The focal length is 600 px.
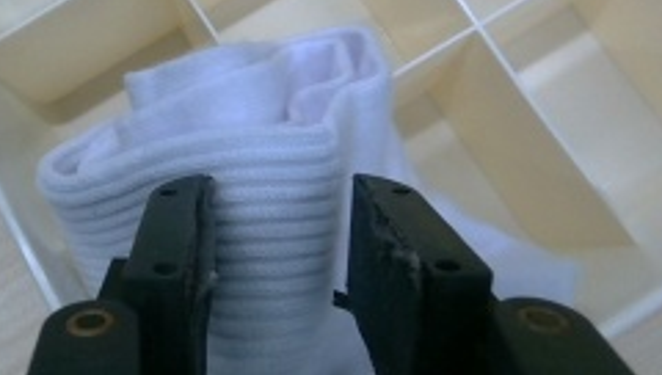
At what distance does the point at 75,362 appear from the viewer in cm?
5.9

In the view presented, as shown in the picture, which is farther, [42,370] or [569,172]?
[569,172]

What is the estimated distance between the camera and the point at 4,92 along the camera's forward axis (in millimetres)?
158

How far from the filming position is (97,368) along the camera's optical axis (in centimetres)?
5.8

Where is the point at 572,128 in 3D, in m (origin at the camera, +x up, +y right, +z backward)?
(0.019, 0.076, -0.207)

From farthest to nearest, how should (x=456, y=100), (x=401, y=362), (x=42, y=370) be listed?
(x=456, y=100), (x=401, y=362), (x=42, y=370)

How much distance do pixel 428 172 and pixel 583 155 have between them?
0.161 feet

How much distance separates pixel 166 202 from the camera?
91mm

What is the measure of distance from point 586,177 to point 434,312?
0.314 ft

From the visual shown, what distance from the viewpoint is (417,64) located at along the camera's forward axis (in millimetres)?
160

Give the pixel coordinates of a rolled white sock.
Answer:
(255, 128)

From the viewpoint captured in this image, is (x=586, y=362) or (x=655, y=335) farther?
(x=655, y=335)

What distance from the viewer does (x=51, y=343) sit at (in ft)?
0.200

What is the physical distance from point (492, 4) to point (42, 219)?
0.530ft

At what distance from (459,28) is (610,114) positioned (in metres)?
0.073

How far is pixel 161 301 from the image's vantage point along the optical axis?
0.228 ft

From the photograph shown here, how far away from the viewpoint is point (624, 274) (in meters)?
0.142

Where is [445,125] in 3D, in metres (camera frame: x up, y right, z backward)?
(0.020, 0.036, -0.203)
